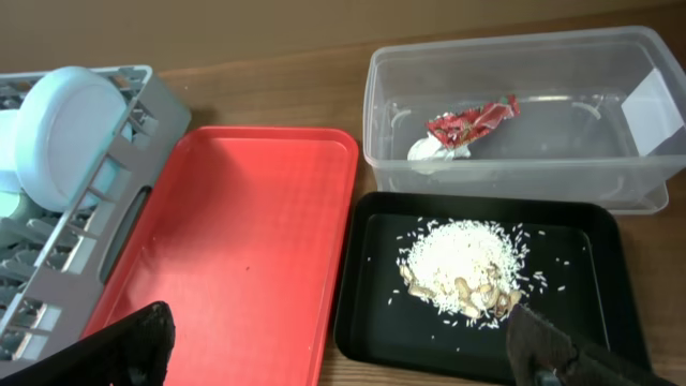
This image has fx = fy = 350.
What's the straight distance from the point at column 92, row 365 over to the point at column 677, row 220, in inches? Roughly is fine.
Around 20 inches.
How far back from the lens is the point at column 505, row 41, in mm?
The camera is 410 millimetres from the point at column 505, row 41.
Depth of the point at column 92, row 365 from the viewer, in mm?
It's roughly 65 millimetres from the lens.
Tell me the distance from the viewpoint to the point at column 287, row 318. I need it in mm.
Estimated at 394 millimetres.
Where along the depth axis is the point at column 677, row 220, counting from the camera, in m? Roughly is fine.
Depth: 0.37 metres.
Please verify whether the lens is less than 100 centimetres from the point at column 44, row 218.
Yep.
